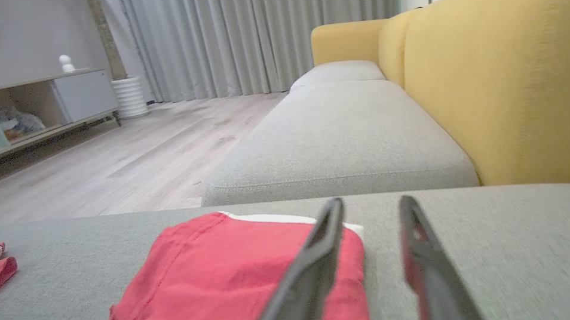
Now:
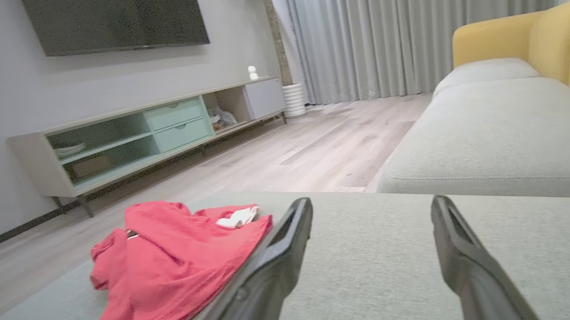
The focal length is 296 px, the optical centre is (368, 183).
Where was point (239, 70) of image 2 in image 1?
[48, 60]
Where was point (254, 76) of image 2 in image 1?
[69, 68]
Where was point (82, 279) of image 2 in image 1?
out of view
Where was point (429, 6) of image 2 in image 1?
[286, 2]
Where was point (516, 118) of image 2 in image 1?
[346, 119]
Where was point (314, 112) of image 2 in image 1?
[160, 111]
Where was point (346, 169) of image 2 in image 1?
[194, 177]
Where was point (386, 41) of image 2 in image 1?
[242, 34]
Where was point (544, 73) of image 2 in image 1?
[388, 76]
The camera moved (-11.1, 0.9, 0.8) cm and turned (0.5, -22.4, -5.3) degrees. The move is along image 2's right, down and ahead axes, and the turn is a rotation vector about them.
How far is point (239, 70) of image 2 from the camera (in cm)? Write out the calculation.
Same point in image 1: (48, 60)
Lens distortion: too large to triangulate
Depth by eye ≈ 298.7 cm
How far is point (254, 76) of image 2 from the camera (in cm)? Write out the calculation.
Same point in image 1: (69, 68)
Lens distortion: too large to triangulate
Depth by eye ≈ 299.6 cm
